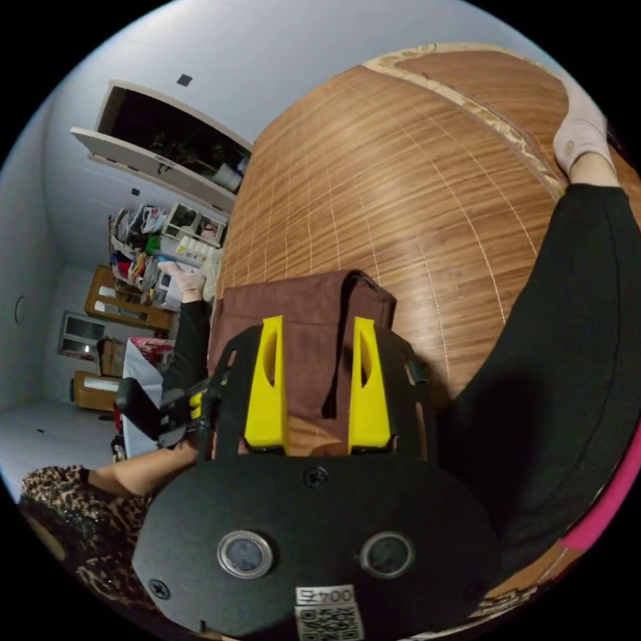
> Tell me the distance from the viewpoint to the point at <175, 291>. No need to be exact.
7 feet
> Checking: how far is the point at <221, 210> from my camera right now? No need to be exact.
7 feet
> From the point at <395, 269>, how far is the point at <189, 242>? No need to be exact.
9 feet
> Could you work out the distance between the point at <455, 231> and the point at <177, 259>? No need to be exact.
10 feet
